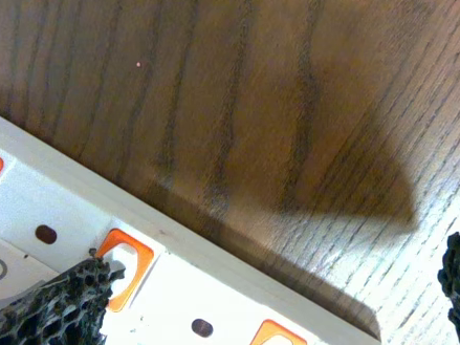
In the wrist camera view, aligning the jaws with the orange switch at (274, 329) takes a move of 0.4 centimetres right and 1.8 centimetres down.
